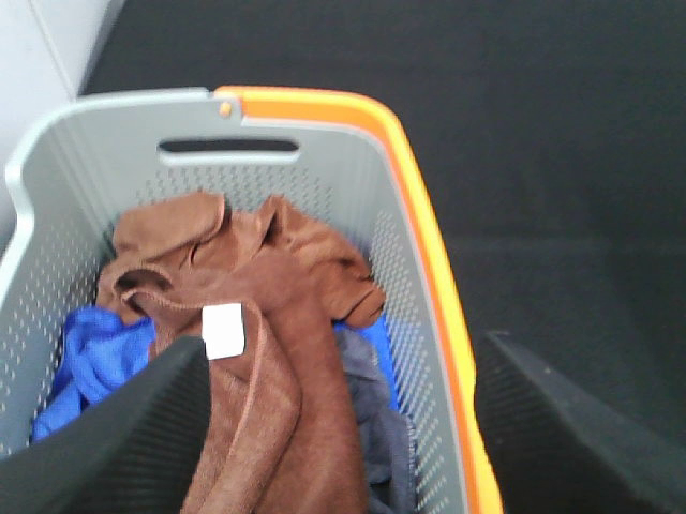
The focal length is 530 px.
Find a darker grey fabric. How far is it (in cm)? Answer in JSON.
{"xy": [381, 439], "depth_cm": 35.3}
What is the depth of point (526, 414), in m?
0.094
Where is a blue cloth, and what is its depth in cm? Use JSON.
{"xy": [98, 359], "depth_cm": 36.9}
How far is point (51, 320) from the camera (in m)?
0.380
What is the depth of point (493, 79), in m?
0.746
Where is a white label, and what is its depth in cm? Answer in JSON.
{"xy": [223, 331], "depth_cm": 35.0}
